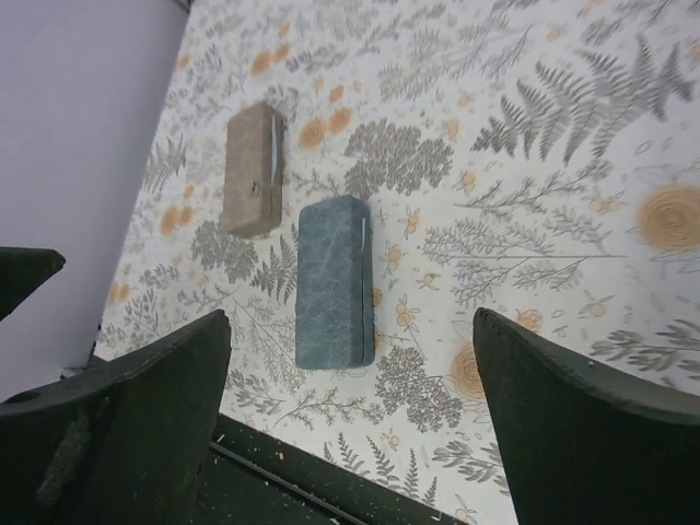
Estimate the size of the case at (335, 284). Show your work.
True size: about 15.9 cm
Edge pixels: (335, 197), (335, 369)
Size in the image = 369 - 197 = 172 px
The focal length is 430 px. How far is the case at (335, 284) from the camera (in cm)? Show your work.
Distance from the camera = focal length * true size / size in the image = 430 * 15.9 / 172 = 39.8 cm
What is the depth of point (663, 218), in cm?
28.5
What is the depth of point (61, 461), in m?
0.064
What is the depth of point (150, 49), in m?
0.795
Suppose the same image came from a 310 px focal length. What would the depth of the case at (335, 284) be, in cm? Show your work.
Distance from the camera = focal length * true size / size in the image = 310 * 15.9 / 172 = 28.7 cm
